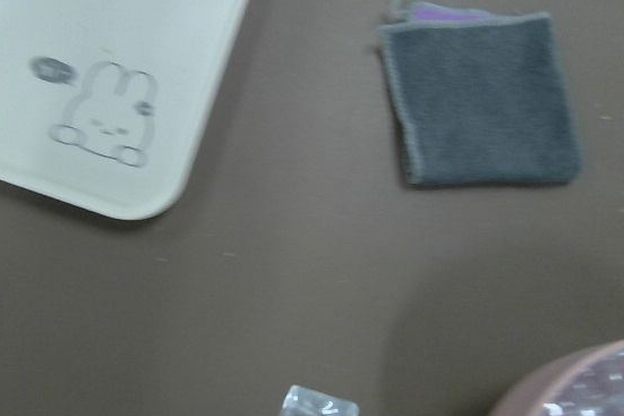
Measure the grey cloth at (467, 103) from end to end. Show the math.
True span ≈ 12.3 cm
Edge pixels: (395, 108), (565, 97)
Span in the image = sqrt((565 - 395)^2 + (108 - 97)^2) = 170 px
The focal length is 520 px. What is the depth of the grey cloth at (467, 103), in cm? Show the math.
Depth = focal length * true span / span in the image = 520 * 12.3 / 170 = 37.6 cm
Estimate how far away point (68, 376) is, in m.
0.31
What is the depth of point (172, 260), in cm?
32.6
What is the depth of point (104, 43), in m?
0.35
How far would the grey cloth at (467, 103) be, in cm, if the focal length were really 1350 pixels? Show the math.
Depth = focal length * true span / span in the image = 1350 * 12.3 / 170 = 97.7 cm
